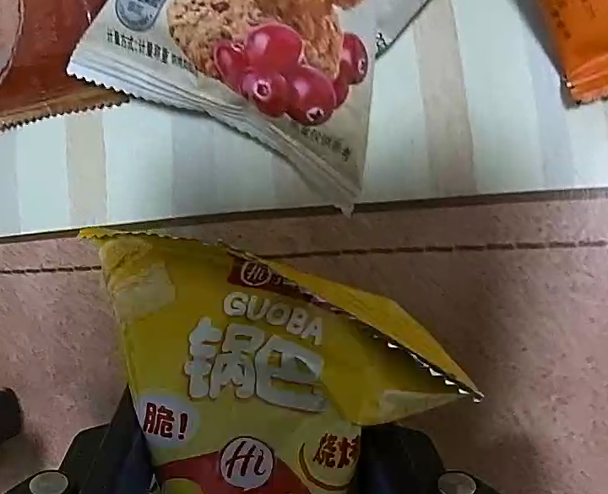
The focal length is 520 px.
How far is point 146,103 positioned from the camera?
153 millimetres

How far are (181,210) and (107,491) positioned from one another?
0.311 feet

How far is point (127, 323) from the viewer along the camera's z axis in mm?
99

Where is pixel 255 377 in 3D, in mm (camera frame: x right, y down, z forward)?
(-9, 24, 95)

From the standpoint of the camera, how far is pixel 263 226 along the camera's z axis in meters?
0.148

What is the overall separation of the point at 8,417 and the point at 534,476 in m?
0.184

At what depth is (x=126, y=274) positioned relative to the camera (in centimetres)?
10.2

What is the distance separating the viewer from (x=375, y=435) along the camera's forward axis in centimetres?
9.7

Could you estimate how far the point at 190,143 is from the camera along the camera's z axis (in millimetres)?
152

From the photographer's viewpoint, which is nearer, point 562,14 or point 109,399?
point 562,14

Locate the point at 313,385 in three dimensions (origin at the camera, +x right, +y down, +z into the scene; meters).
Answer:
(0.002, 0.026, 0.095)

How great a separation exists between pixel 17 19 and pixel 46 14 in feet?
0.044

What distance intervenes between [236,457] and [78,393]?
102mm

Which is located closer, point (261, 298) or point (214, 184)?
point (261, 298)

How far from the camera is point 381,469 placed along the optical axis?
0.289 ft

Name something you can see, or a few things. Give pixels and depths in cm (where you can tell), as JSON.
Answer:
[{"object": "white oat cookie packet", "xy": [289, 8]}, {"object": "brown packet", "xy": [35, 8], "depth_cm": 14.8}, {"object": "yellow Guoba bag", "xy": [255, 396], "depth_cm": 9.4}]

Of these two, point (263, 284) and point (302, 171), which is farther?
point (302, 171)

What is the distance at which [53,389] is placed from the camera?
0.169 m
